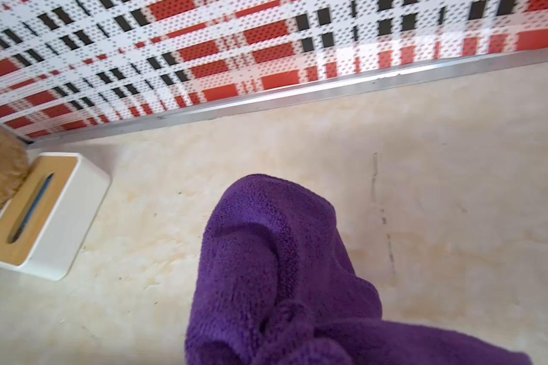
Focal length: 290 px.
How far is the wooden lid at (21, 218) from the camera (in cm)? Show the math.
True size ~ 17.4 cm
Edge pixels: (0, 261), (55, 155)
Size in the image = sqrt((55 - 0)**2 + (261 - 155)**2) = 119 px
Distance = focal length * true size / size in the image = 290 * 17.4 / 119 = 42.4 cm
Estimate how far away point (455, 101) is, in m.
0.375
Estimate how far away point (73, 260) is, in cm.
45.6
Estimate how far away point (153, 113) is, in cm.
57.8
